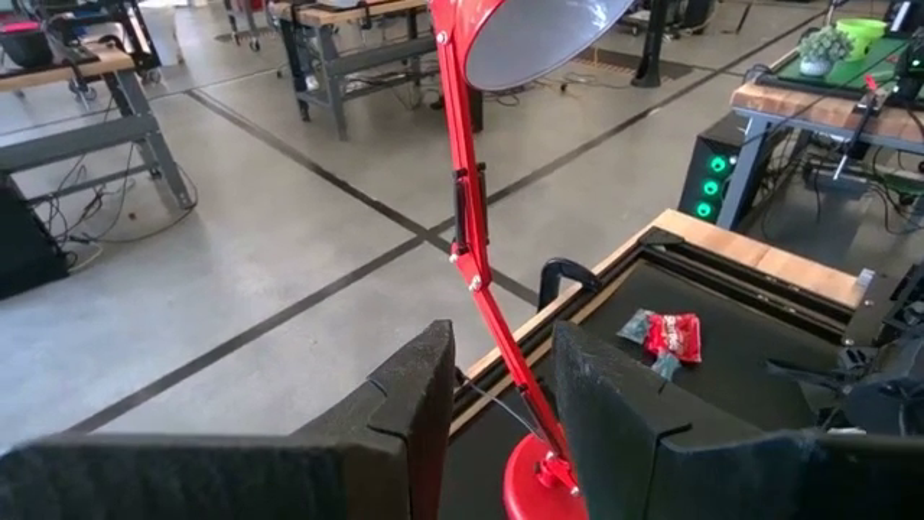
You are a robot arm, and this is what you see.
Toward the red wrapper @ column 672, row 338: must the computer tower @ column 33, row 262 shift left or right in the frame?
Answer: Right
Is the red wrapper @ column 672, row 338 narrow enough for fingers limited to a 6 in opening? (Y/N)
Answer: Y
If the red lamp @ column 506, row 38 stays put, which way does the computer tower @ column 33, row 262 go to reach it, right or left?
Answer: Right
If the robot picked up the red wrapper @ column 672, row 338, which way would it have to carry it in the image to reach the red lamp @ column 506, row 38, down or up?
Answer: Up
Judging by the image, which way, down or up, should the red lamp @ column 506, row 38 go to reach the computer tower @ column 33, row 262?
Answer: Down
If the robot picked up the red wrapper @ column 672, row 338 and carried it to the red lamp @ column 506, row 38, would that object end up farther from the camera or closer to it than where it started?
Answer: Closer
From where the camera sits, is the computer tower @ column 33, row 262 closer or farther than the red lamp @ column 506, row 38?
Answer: Farther
